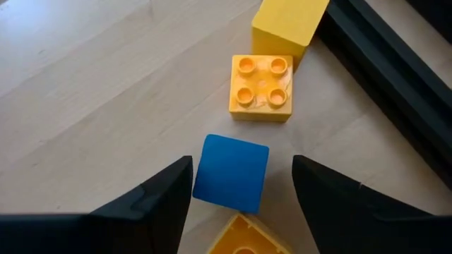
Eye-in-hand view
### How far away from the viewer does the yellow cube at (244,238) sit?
About 10.7cm.

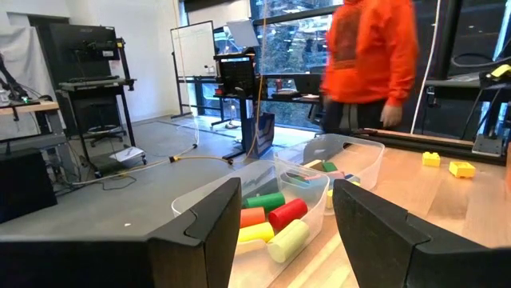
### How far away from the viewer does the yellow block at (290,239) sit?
About 32.9cm.

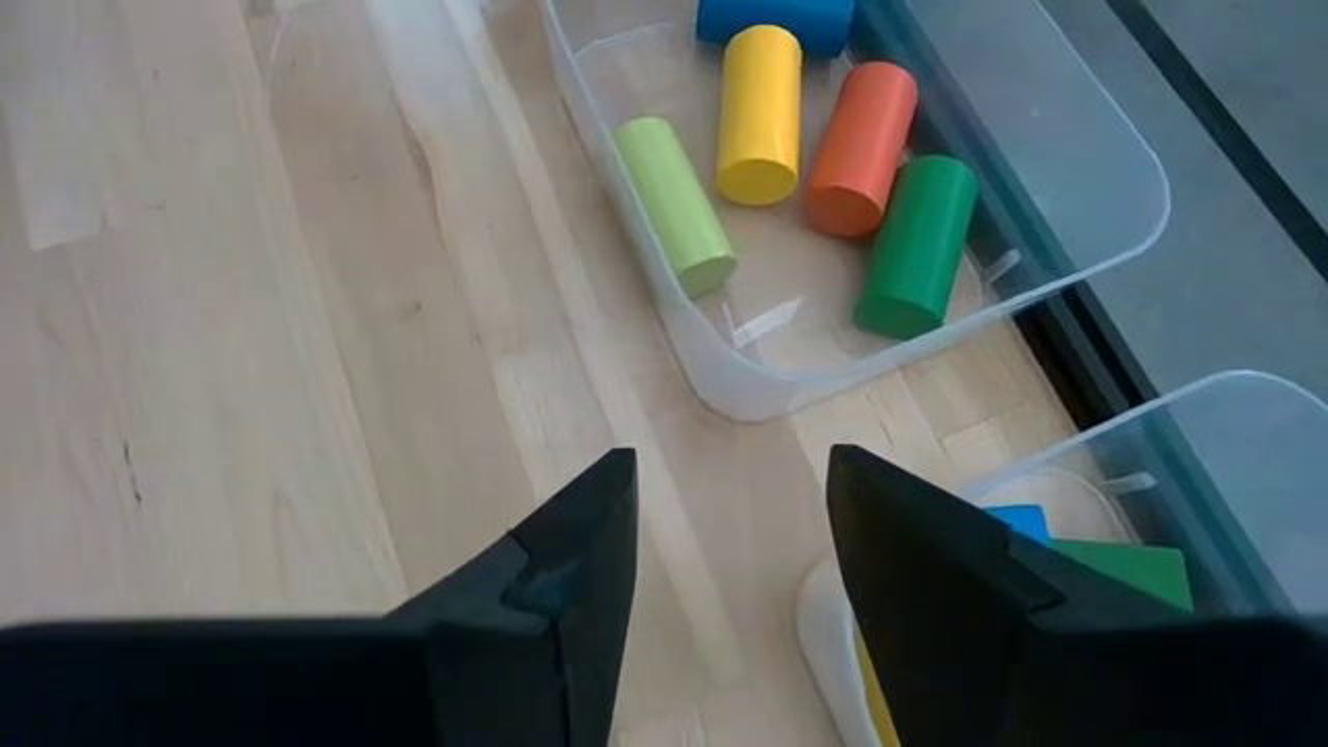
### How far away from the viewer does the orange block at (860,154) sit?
About 24.4cm.

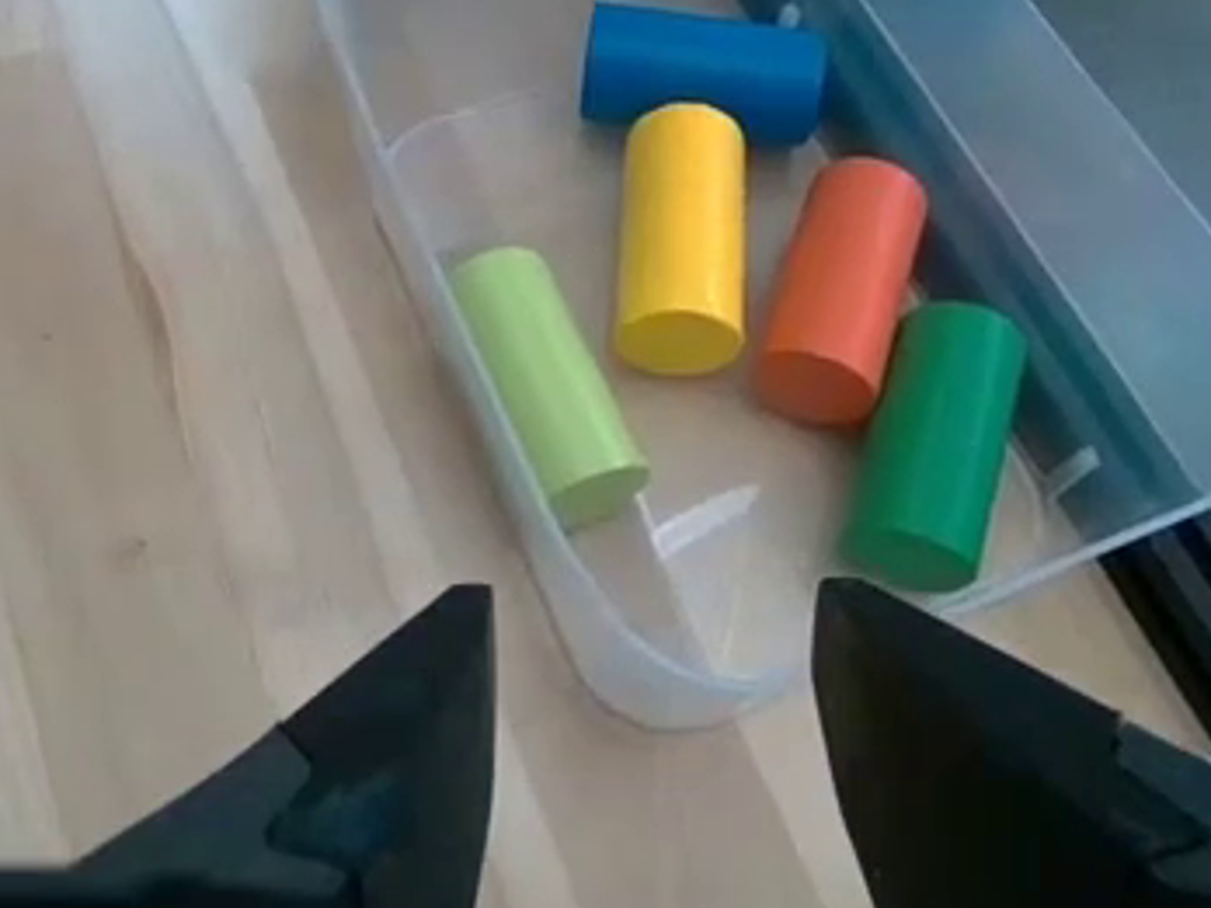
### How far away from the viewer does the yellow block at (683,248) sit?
About 26.6cm.

